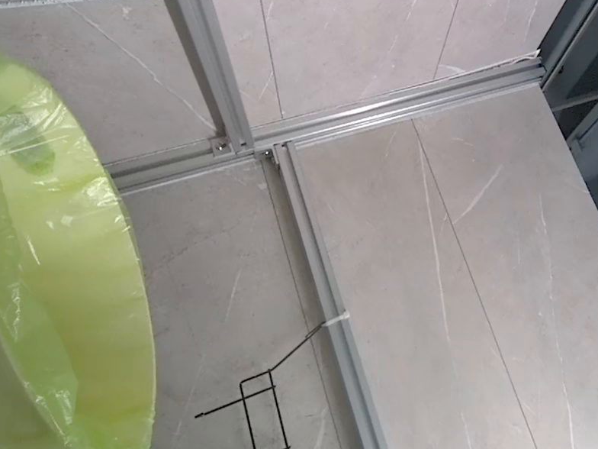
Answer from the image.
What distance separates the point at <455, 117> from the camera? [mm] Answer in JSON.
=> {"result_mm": 842}
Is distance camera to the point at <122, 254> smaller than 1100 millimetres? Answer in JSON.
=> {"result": true}
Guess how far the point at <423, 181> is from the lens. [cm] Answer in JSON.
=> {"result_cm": 81.0}
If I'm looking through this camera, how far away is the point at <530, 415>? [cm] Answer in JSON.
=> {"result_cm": 68.2}
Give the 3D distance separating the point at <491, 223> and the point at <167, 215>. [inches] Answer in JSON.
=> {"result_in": 19.4}
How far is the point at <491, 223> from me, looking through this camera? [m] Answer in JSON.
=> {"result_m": 0.777}
